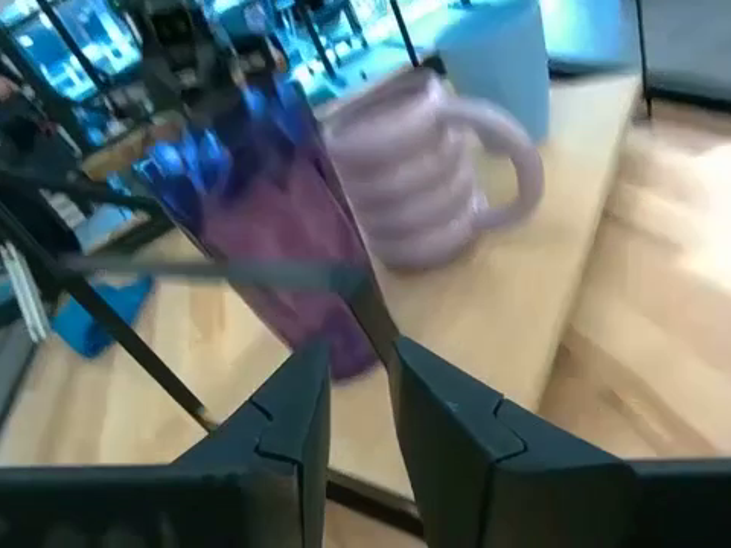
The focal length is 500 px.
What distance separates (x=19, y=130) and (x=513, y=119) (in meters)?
2.513

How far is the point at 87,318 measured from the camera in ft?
1.764

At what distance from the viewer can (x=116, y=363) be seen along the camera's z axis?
19.87 inches

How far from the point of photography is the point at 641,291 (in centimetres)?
31.5

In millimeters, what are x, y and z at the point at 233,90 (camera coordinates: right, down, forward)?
(-146, -203, 536)

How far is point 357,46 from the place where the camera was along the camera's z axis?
452.6 cm

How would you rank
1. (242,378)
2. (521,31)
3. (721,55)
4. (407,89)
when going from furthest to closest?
(721,55) > (242,378) > (521,31) > (407,89)

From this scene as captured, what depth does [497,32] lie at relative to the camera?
0.347m

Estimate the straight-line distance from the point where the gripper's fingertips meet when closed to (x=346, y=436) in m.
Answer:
0.165

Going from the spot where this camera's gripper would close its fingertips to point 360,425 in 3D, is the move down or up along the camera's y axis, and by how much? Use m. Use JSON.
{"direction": "down", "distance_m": 0.062}

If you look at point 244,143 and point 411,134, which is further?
point 411,134

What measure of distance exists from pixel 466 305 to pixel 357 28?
470.7 centimetres

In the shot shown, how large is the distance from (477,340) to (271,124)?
0.158 meters

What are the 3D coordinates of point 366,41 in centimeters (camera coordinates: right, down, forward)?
(-0.3, -211.7, 451.1)

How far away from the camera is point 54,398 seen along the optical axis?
1.651 ft

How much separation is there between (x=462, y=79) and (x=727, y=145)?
19.9cm

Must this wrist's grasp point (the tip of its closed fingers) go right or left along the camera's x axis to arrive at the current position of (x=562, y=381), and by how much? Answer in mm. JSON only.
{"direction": "right", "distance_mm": 109}

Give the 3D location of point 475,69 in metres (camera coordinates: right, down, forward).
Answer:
(0.080, -0.150, 0.368)

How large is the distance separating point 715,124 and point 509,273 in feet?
0.803

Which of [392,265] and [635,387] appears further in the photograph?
[392,265]

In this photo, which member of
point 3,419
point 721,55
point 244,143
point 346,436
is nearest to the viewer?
point 244,143

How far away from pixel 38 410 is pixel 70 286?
0.350 metres

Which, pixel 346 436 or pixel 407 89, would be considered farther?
pixel 407 89

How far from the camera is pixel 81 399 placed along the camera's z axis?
0.477 metres

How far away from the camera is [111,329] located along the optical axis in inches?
10.47

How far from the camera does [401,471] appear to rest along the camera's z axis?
0.764 ft

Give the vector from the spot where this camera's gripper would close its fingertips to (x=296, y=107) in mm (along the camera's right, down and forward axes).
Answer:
(-31, -90, 101)
